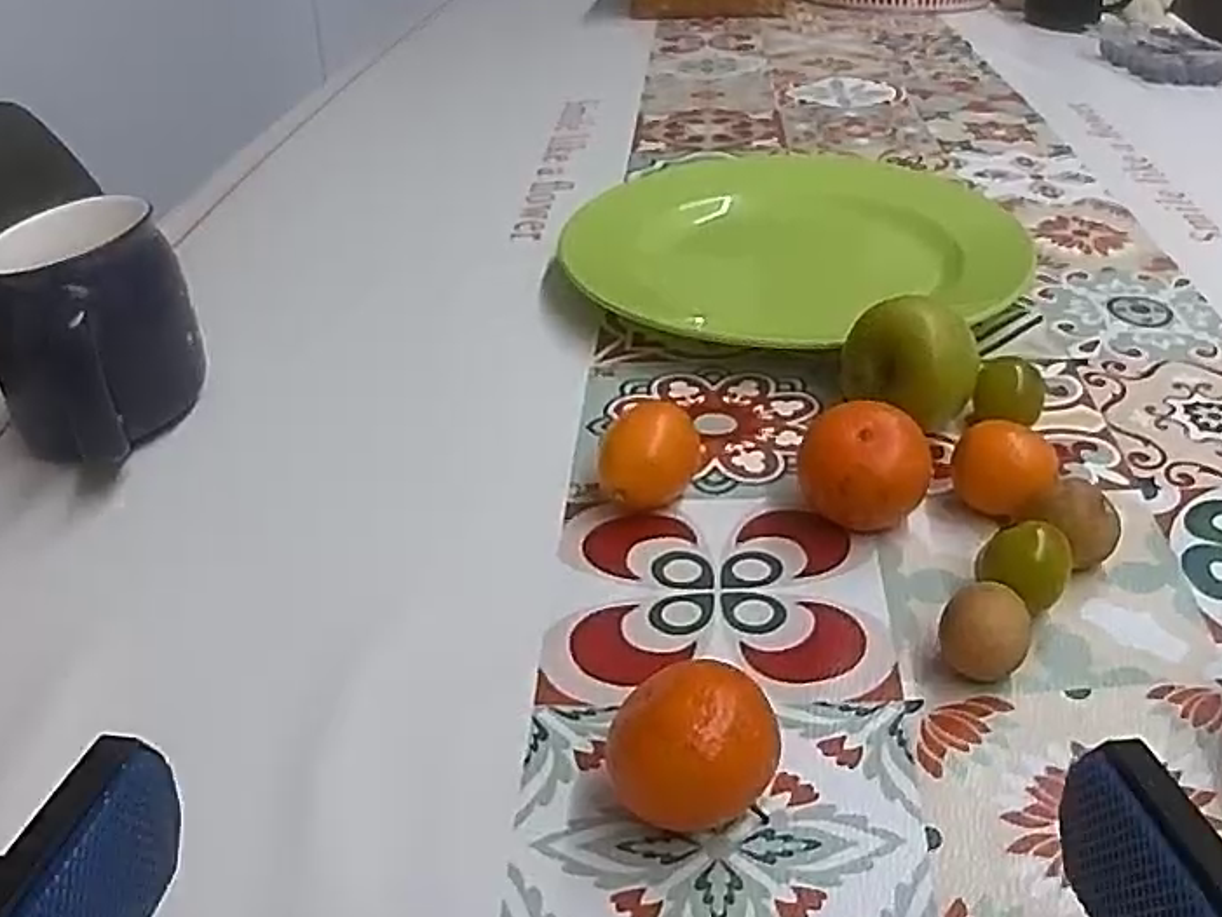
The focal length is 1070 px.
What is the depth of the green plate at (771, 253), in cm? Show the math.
Actual size ≈ 21.8 cm
Edges: (558, 251), (1032, 251)
Apparent size = 1032 - 558 = 474 px
Depth = focal length × actual size / apparent size = 1070 × 21.8 / 474 = 49.2 cm
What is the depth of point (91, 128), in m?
1.282
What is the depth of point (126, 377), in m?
0.385
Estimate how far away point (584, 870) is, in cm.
23.6
